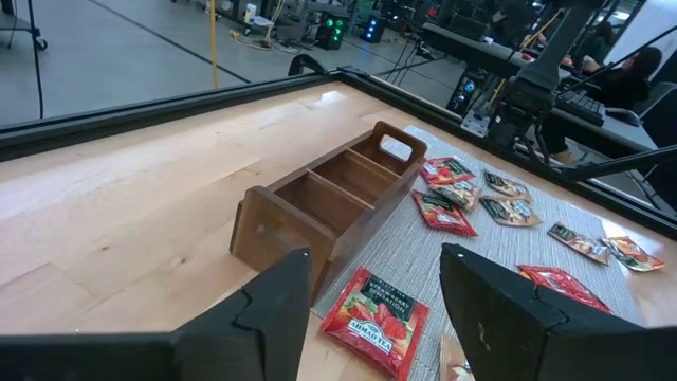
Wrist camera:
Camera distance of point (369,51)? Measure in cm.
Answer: 437.0 cm.
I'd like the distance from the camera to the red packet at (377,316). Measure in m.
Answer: 0.250 m.
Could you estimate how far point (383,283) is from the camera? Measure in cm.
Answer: 28.3 cm.
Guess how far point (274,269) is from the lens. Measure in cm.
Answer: 8.6 cm.
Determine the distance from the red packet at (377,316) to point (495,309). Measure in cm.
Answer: 18.9 cm.
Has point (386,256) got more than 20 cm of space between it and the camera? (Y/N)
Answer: Y.
